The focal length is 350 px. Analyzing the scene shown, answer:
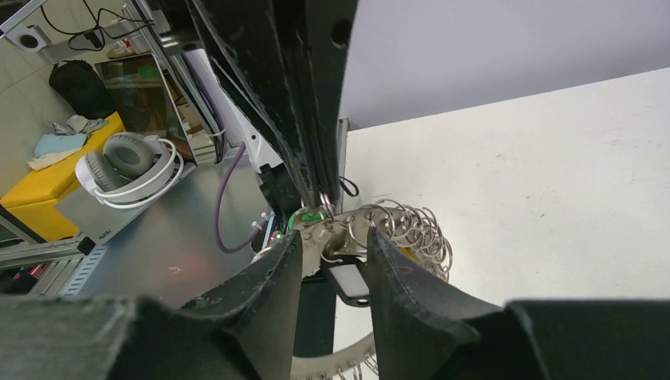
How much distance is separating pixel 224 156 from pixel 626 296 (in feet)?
2.366

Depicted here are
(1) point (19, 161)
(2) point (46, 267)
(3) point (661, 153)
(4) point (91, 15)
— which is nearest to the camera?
(3) point (661, 153)

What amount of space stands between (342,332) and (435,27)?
0.573 metres

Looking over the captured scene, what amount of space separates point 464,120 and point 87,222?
77.5 centimetres

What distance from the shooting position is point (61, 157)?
222.1 centimetres

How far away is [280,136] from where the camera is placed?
0.420 feet

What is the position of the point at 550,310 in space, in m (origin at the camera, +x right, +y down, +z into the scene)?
(0.020, 0.011, 0.032)

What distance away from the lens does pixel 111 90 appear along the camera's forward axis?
2.793ft

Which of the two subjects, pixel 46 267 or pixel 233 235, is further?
pixel 46 267

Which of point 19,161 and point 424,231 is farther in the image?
point 19,161

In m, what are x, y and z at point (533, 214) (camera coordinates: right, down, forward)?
(0.257, 0.032, 0.443)

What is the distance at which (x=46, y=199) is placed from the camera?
1.956 m

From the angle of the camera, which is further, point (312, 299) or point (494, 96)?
point (494, 96)

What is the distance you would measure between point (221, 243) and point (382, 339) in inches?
20.21

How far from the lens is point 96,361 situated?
0.029 m

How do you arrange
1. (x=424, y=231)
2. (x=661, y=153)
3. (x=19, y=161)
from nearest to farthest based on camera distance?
1. (x=424, y=231)
2. (x=661, y=153)
3. (x=19, y=161)

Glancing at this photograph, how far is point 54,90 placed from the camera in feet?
8.024

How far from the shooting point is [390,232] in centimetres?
17.2

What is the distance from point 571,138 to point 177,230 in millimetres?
678

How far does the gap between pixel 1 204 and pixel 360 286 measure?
272.4 cm

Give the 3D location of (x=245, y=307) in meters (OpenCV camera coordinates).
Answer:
(-0.018, 0.023, 0.069)

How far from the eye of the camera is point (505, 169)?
20.31 inches

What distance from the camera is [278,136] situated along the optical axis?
0.430 feet
